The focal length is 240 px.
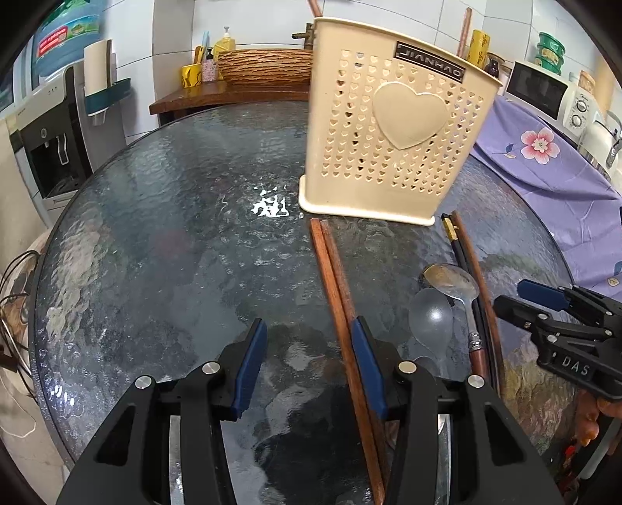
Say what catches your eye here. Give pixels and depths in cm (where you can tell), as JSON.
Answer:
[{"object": "clear spoon", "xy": [430, 317]}, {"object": "woven basket", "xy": [264, 70], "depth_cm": 54.8}, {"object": "water dispenser", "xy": [51, 128]}, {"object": "round glass table", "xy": [175, 241]}, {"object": "cream perforated utensil holder", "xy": [393, 136], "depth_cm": 14.3}]

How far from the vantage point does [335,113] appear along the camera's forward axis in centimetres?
13.4

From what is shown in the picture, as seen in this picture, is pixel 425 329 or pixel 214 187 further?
pixel 214 187

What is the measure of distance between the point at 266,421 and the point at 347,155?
17.5cm

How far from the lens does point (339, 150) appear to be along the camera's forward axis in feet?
0.518

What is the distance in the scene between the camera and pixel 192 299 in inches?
5.37

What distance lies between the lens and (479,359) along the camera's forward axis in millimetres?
111

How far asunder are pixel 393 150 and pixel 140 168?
0.986 feet

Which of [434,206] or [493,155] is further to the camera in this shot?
[493,155]

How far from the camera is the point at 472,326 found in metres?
0.126

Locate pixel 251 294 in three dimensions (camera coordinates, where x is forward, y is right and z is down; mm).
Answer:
(145, -37, 21)

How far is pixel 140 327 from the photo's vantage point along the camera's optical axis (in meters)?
0.118

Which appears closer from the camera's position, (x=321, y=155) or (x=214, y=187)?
(x=321, y=155)

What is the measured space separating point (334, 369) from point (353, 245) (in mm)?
96

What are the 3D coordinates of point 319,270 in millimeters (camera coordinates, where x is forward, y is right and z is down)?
(163, 6, 6)

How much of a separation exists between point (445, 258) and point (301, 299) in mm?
134

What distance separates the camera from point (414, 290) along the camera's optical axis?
0.161m

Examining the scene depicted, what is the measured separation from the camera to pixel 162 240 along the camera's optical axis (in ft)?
0.538
